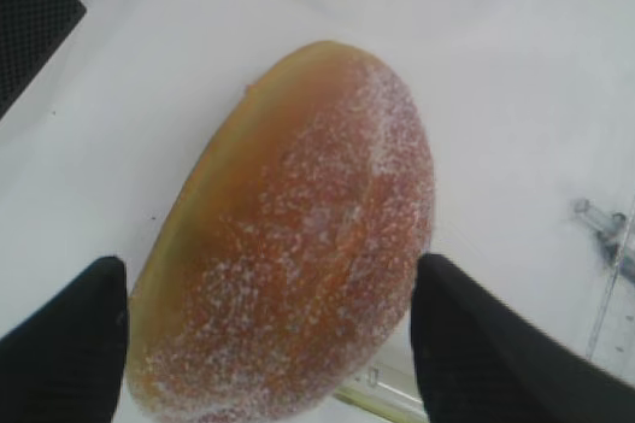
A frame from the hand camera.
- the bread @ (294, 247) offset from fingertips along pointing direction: 17 millimetres.
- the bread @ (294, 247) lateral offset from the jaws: Right by 6 millimetres.
